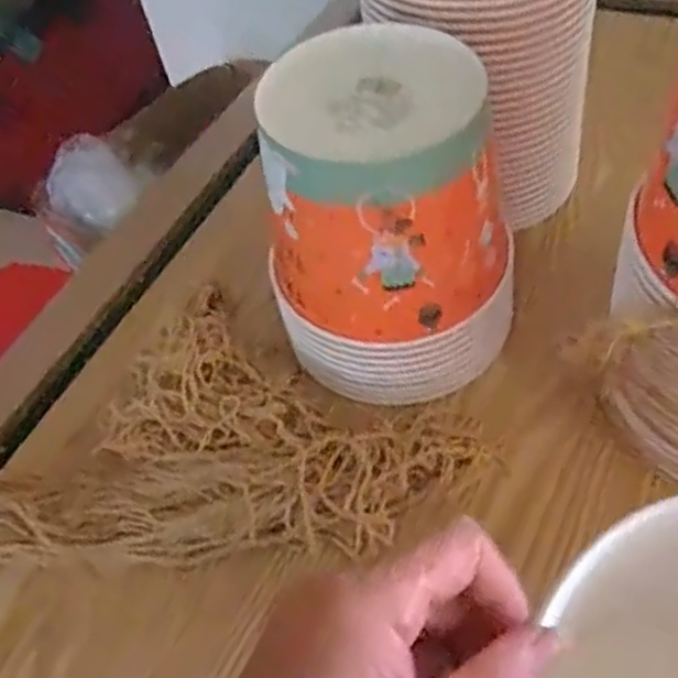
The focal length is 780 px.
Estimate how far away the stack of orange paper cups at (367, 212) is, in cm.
47.6
